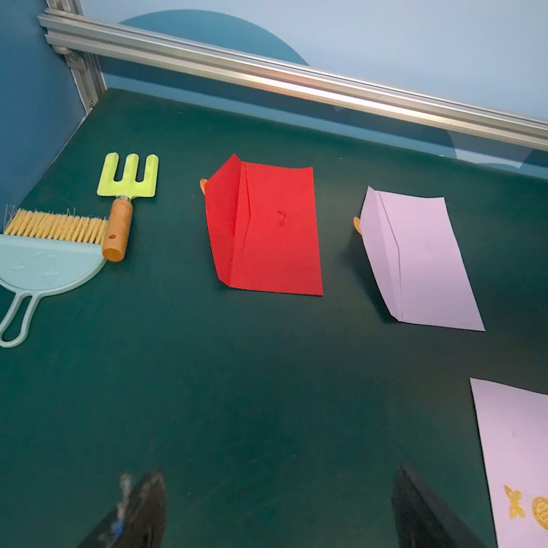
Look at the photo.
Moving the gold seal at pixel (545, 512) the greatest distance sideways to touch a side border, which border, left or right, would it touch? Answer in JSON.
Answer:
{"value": "left"}
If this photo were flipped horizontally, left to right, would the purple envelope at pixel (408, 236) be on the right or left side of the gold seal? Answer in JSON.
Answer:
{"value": "right"}
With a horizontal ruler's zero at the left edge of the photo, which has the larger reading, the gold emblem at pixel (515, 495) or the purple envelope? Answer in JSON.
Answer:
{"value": "the gold emblem"}
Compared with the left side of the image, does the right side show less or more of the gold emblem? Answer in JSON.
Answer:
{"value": "more"}
